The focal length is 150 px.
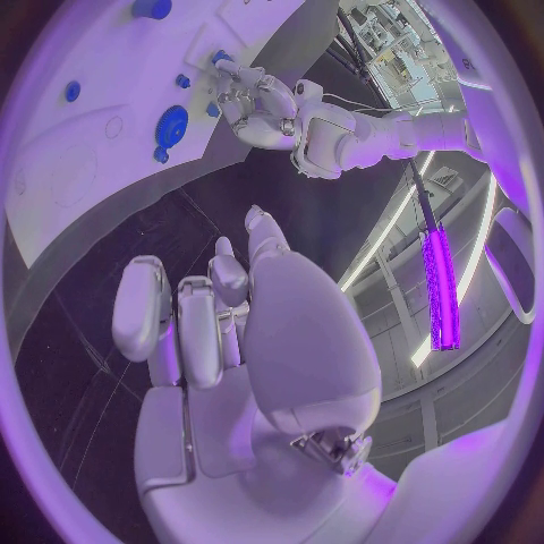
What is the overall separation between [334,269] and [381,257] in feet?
6.030

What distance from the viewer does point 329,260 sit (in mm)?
1292

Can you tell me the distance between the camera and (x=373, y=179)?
1032 millimetres

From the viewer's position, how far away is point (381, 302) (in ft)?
7.538

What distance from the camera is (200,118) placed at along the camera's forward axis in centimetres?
22.7

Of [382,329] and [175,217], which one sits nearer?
[175,217]

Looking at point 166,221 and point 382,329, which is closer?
point 166,221

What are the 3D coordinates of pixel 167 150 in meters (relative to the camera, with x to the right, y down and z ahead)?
(-0.182, -0.177, 0.211)

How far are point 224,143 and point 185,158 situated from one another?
0.179 meters

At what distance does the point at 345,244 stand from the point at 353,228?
133 millimetres

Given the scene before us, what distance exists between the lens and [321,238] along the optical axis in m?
1.195

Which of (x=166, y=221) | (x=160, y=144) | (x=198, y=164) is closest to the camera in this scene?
(x=160, y=144)

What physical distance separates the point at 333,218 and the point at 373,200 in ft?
1.425

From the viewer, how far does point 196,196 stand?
737mm

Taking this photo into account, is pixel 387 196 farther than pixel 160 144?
Yes

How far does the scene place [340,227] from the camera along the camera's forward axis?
1.177m

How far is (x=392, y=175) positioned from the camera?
1.028m

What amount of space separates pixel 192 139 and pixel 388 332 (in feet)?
10.139

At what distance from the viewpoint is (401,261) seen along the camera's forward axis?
2243 millimetres

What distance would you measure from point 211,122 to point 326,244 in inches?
45.06

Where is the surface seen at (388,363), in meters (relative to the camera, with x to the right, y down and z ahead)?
(1.930, 1.173, 1.825)

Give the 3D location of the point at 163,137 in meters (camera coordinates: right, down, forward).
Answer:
(-0.157, -0.163, 0.168)

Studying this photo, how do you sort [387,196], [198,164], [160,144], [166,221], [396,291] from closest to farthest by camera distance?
1. [160,144]
2. [198,164]
3. [166,221]
4. [387,196]
5. [396,291]
